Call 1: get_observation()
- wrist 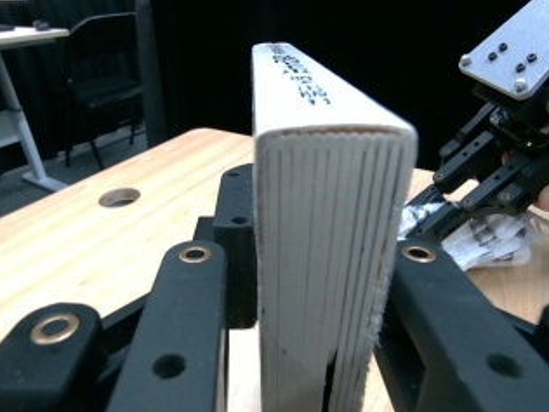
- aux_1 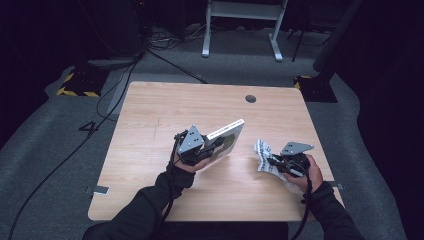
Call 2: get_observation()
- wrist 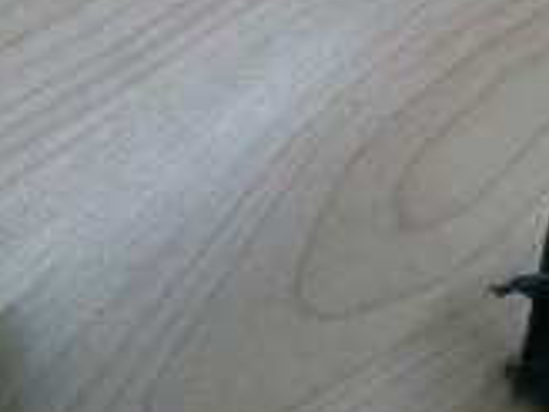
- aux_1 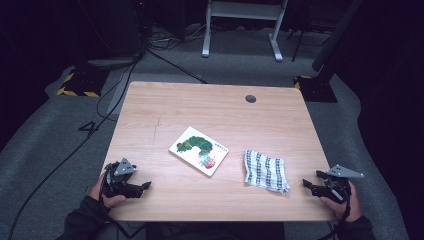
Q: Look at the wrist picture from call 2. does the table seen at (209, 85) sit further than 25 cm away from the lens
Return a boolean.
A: false
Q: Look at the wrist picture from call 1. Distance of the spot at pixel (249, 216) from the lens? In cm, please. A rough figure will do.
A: 9 cm
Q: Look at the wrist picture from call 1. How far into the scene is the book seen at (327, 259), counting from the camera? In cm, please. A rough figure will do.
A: 6 cm
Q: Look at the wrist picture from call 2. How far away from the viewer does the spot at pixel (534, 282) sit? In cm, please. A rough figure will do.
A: 9 cm
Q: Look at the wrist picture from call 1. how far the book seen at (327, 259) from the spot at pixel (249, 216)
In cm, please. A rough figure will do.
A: 4 cm
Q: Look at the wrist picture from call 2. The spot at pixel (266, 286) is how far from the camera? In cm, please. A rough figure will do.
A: 11 cm
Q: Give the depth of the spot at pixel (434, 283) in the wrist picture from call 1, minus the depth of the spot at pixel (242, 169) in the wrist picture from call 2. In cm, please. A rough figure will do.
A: -5 cm
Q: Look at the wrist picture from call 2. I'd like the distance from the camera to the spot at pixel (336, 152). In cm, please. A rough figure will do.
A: 12 cm
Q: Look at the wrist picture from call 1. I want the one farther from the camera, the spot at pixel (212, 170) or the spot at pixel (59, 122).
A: the spot at pixel (59, 122)
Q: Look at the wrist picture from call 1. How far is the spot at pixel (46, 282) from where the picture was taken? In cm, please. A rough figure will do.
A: 32 cm
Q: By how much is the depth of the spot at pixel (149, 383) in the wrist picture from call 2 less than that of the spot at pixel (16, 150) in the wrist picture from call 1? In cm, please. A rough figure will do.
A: 179 cm
